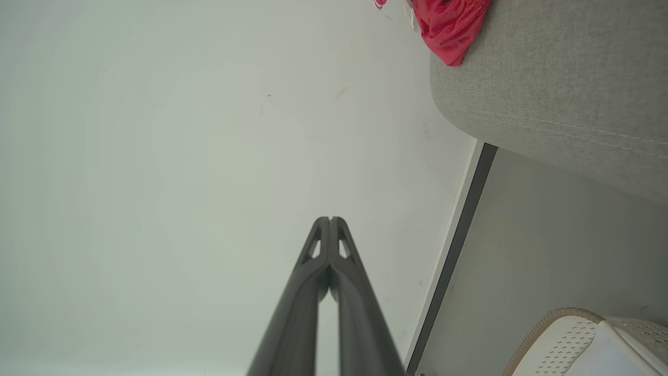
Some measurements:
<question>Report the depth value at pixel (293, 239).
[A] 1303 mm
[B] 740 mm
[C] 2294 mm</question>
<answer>B</answer>
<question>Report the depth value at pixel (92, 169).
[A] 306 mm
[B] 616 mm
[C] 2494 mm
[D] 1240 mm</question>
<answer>B</answer>
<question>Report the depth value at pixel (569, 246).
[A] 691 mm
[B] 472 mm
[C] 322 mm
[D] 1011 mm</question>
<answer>B</answer>
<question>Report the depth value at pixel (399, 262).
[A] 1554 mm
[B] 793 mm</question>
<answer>B</answer>
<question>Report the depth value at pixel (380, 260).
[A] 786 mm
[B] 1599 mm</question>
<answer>A</answer>
